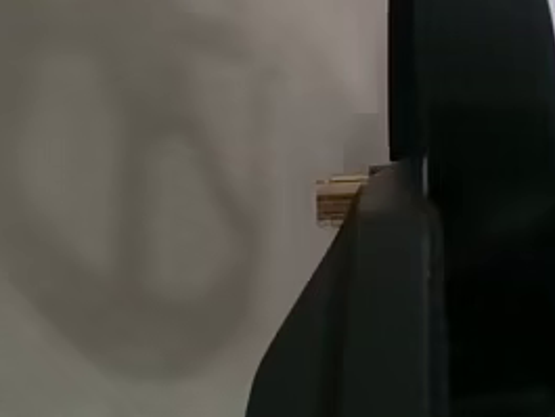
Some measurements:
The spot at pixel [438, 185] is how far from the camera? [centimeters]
8.0 centimeters or so.
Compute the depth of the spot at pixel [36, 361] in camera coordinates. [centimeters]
The depth is 13.1 centimeters.
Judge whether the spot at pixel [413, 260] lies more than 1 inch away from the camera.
Yes
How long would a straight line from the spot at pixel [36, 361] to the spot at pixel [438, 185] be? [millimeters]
I'd say 76 millimeters.
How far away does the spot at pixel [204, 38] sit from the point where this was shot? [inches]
Roughly 7.3 inches.
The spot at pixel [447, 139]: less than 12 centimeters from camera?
Yes
